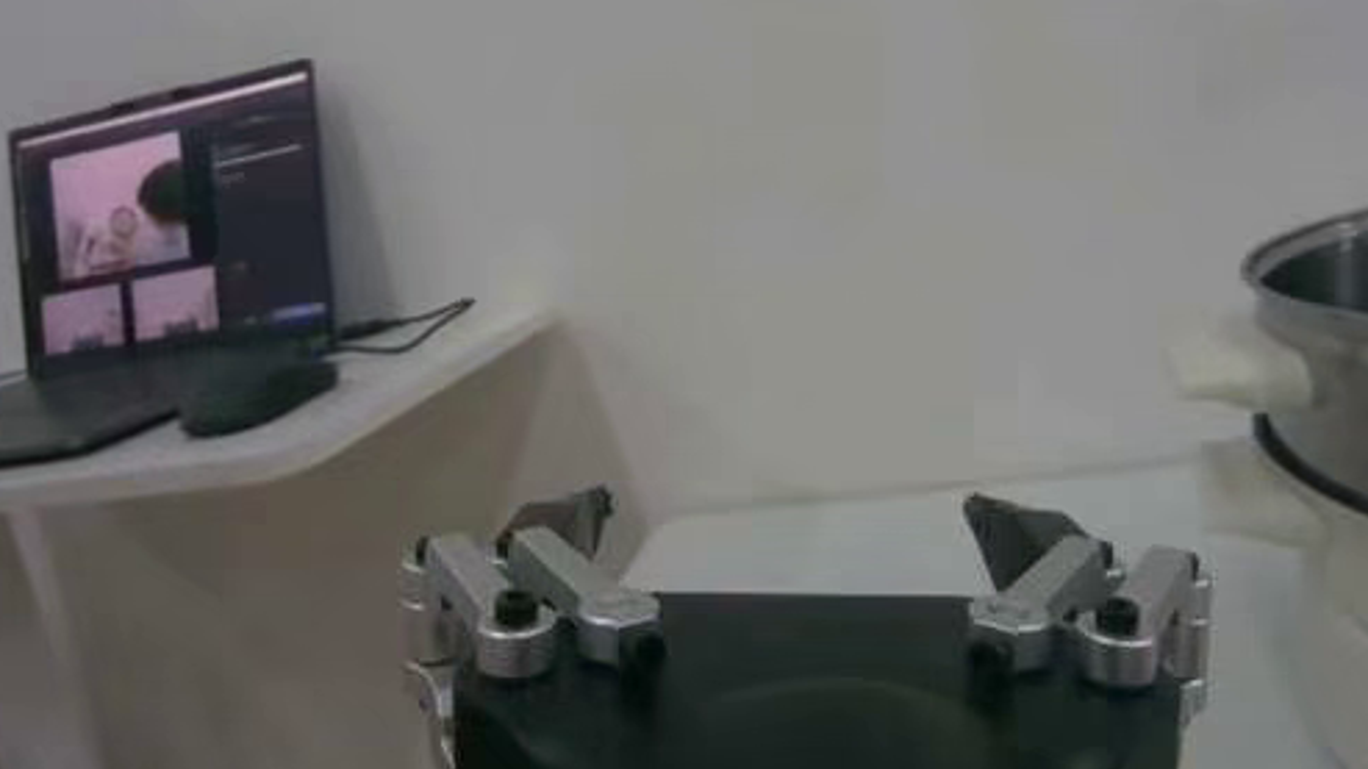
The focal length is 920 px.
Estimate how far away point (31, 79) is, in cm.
91.9
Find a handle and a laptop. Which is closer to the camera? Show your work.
Handle: pixel (1236, 367), depth ≈ 35.2 cm
Laptop: pixel (170, 204), depth ≈ 86.1 cm
Comparison: 35.2 < 86.1
Closer: handle
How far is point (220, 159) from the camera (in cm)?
84.8
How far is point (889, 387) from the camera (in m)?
0.760
